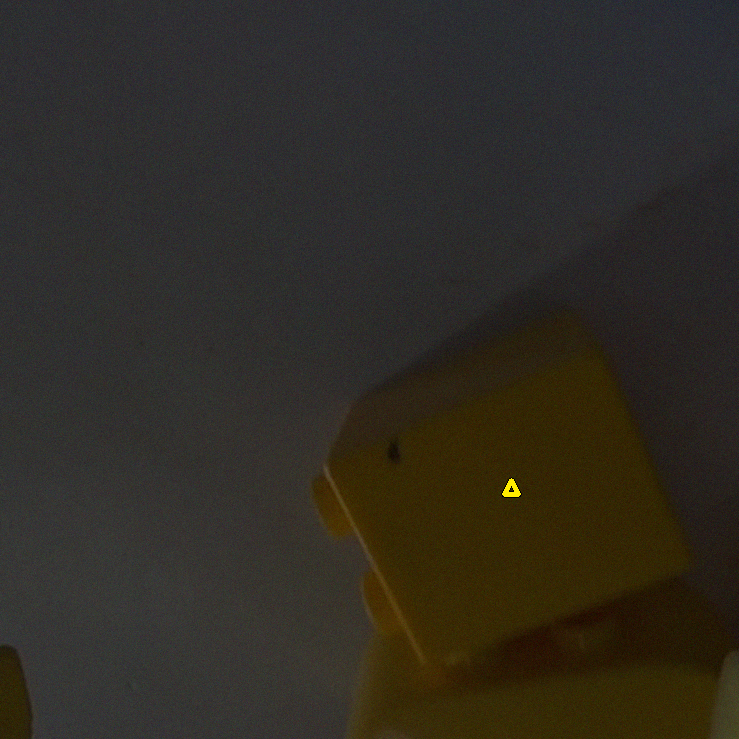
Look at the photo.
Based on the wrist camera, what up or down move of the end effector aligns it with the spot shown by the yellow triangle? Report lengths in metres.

Moving 0.009 meters up aligns it.

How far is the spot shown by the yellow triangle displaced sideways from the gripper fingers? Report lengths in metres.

Something like 0.018 meters right.

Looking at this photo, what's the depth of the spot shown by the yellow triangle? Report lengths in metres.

Around 0.113 meters.

